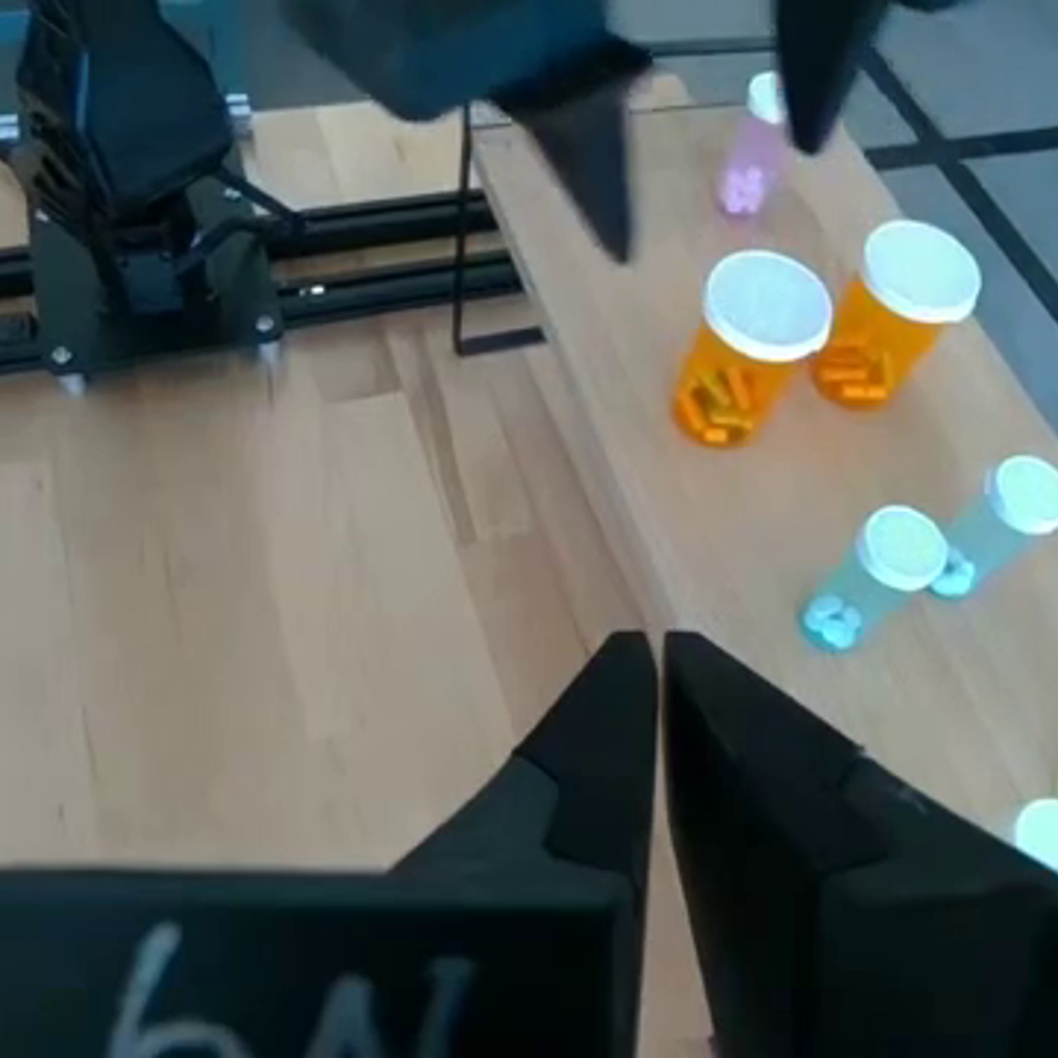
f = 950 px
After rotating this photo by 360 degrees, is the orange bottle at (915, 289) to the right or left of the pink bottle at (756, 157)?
right

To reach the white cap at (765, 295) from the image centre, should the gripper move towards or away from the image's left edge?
away from

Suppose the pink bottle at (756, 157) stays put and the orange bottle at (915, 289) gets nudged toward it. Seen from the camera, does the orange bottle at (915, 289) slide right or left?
left

